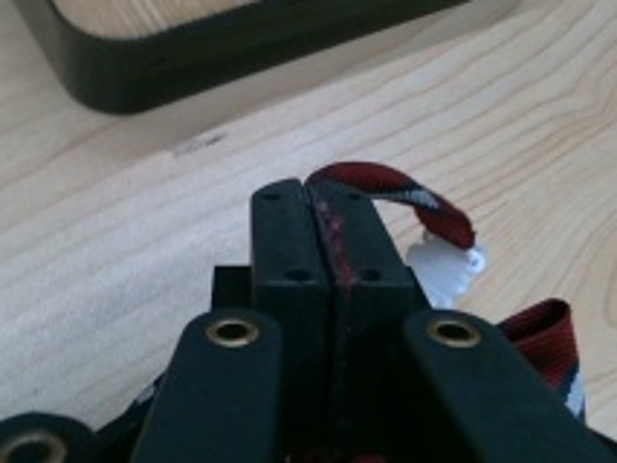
Operator: The spot at [105, 30] is how far from the spot at [91, 177]? Answer in cm.
Robot: 4.9
Operator: Point to a black tray, then give the depth in cm. If it isn't there, say unknown.
Robot: [296, 15], 18.8 centimetres
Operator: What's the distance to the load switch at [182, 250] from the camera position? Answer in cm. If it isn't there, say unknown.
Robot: unknown
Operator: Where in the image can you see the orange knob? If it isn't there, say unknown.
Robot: unknown
Operator: The spot at [250, 157] and the spot at [204, 357]: which one is nearer to the camera?
Robot: spot at [204, 357]
